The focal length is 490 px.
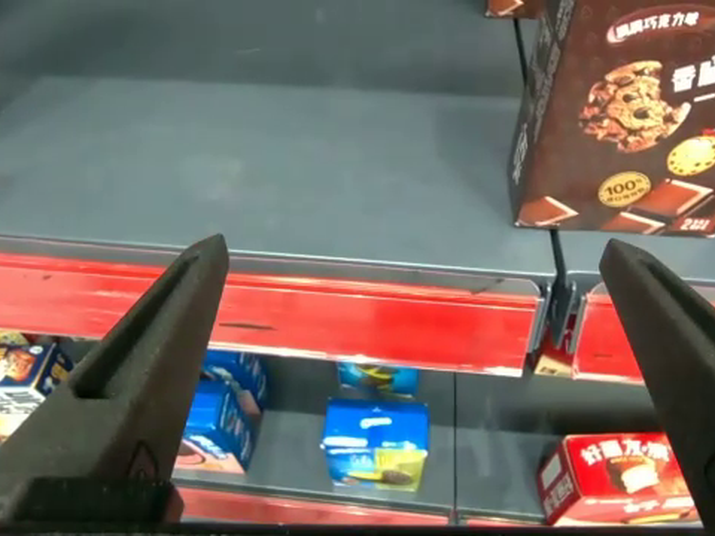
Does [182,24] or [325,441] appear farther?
[325,441]

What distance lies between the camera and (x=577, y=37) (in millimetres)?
151

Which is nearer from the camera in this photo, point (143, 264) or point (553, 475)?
point (143, 264)

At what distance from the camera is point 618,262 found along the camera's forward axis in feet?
0.369

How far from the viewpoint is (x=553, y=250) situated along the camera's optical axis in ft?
0.711

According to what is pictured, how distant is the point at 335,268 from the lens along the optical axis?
0.215 metres

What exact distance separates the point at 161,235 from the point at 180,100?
0.381 ft

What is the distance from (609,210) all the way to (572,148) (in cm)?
4.0

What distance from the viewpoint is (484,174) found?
24.7 cm

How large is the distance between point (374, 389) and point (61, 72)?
446mm

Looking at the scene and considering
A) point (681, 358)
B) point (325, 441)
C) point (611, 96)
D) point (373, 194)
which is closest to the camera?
point (681, 358)

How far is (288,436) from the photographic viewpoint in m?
0.588

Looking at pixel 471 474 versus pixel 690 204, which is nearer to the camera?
pixel 690 204

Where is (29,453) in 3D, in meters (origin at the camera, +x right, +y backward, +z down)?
(-0.044, -0.067, 0.025)

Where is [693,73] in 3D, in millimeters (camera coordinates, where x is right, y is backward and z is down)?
(111, -154, -64)

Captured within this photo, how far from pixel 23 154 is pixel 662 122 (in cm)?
31.6

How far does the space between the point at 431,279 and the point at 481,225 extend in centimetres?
4.0

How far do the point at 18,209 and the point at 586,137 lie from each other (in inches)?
10.45

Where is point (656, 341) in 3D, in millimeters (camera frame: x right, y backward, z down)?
(62, -97, 15)

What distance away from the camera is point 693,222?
7.98 inches

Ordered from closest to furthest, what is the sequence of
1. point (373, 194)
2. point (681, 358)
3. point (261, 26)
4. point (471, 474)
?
point (681, 358)
point (373, 194)
point (261, 26)
point (471, 474)

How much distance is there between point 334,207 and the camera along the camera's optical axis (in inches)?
9.36

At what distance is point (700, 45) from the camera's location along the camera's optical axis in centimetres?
14.6
